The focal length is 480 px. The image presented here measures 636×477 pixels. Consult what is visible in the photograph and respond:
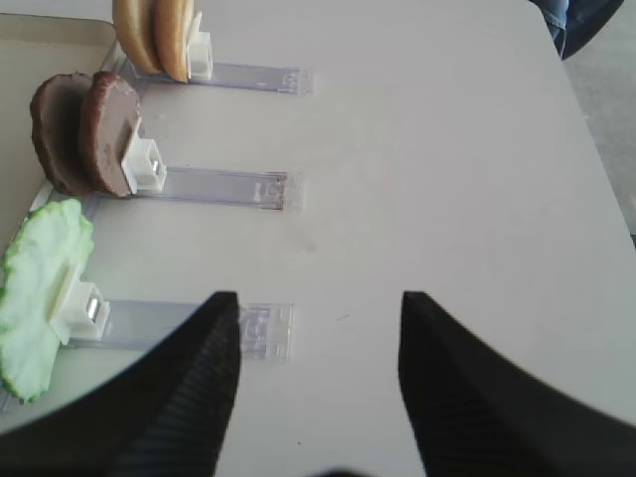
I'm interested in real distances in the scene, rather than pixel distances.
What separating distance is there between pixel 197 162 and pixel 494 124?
28.6 cm

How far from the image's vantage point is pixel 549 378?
331mm

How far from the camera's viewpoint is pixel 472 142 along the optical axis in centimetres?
46.0

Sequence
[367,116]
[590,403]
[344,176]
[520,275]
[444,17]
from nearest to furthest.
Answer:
[590,403], [520,275], [344,176], [367,116], [444,17]

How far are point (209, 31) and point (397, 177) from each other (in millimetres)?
277

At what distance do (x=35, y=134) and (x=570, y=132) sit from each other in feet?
1.506

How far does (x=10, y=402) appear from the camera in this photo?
302 millimetres

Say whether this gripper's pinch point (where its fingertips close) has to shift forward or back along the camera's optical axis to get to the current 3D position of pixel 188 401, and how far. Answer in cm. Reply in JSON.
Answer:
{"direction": "back", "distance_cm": 4.3}

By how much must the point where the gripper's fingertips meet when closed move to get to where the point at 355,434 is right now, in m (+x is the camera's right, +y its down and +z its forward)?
(0.022, 0.106, 0.180)

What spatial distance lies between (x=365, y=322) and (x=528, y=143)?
250 mm

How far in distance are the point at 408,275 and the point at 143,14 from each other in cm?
31.1

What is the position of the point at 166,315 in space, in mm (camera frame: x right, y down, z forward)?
(-108, 64, 340)

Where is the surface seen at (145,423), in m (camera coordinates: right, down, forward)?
(-0.023, 0.026, 0.064)

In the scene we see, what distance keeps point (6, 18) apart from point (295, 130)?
12.83 inches

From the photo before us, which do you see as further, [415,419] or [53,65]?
[53,65]

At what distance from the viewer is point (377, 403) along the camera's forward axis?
0.314 metres

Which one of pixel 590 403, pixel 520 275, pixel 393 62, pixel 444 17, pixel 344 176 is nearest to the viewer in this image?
pixel 590 403

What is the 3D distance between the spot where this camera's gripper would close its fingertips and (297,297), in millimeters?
235

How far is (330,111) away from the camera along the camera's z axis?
0.474 metres

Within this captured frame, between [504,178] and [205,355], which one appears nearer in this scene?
[205,355]

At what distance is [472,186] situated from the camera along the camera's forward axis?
1.406 feet

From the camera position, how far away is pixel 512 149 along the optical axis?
45.8 centimetres

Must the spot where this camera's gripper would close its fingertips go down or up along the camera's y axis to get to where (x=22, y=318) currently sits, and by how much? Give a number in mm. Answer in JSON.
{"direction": "down", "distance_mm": 24}

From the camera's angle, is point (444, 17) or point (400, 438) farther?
point (444, 17)

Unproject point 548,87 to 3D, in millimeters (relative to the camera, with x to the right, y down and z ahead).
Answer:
(240, -143, 516)

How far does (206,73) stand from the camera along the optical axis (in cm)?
48.2

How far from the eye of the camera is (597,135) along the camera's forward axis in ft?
5.346
